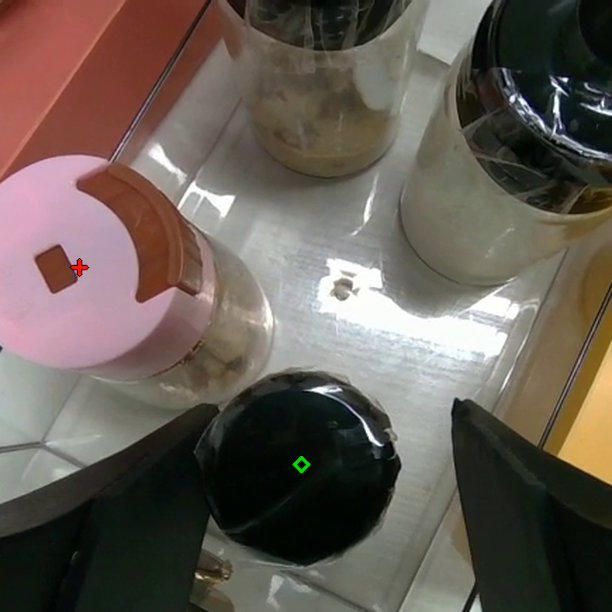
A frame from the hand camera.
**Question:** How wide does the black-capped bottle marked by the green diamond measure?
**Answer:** 4.0 centimeters.

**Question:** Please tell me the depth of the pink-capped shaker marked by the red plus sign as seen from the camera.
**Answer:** 11.5 centimeters.

